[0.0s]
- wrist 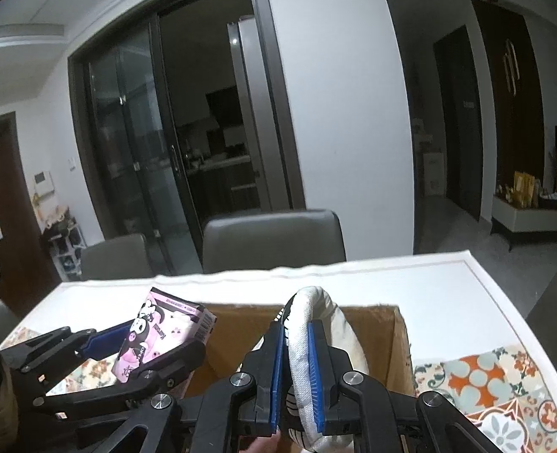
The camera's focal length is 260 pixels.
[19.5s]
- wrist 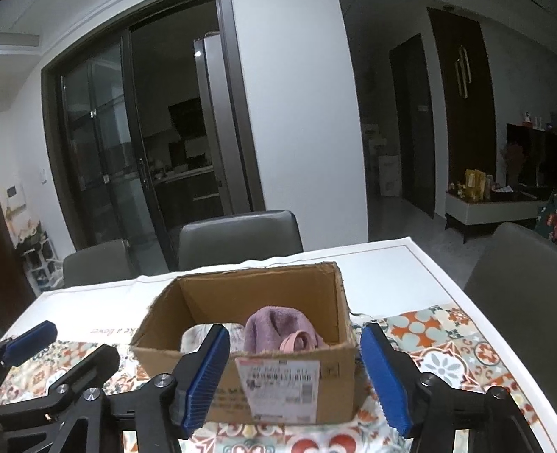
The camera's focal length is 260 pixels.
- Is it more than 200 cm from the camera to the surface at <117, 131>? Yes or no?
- no
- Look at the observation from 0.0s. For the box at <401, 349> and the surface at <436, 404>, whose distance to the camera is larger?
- The box at <401, 349> is more distant.
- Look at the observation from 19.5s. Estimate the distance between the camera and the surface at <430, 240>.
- Around 210.3 cm.
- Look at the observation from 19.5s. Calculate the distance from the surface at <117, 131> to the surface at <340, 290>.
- Estimated: 179.9 cm.
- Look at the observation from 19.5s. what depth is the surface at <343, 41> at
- I'd estimate 114.1 cm.
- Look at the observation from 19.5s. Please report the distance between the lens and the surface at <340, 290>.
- Roughly 26.2 cm.
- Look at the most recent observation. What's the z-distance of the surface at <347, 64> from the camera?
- The camera is 119.1 cm from the surface at <347, 64>.
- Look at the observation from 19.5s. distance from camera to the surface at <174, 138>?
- The surface at <174, 138> sits about 343.0 cm away.
